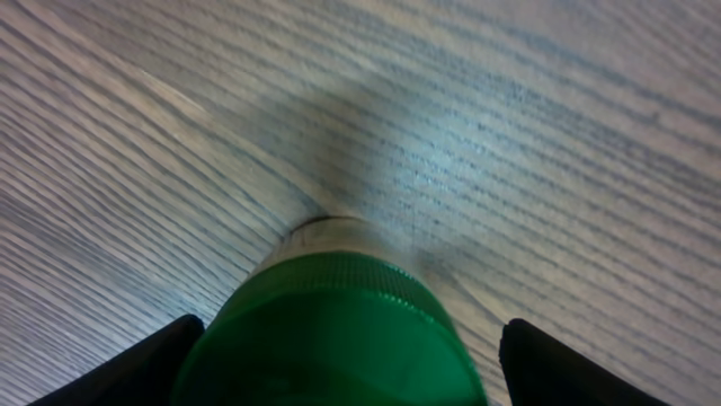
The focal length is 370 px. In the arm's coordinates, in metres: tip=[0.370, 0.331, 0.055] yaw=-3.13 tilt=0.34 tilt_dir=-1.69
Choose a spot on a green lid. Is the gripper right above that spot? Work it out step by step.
Green lid: at (331, 333)
Where the gripper would land: (356, 335)
Error right in the image ≈ -0.006 m
Error up in the image ≈ 0.012 m
Image right, in the arm's axes = (cos(yaw), sin(yaw)) = (cos(-3.13), sin(-3.13)) = (-1.000, -0.012)
Image up, in the arm's axes = (-sin(yaw), cos(yaw)) = (0.012, -1.000)
Move = error right × image right + error up × image up = -0.006 × (-1.000, -0.012) + 0.012 × (0.012, -1.000) = (0.006, -0.012) m
Goal = tip + move = (0.370, 0.331) + (0.006, -0.012) = (0.376, 0.319) m
Length of the move = √(0.006² + (-0.012)²) = 0.013 m
Lined up (within 0.02 m)? 0.013 < 0.02, so yes
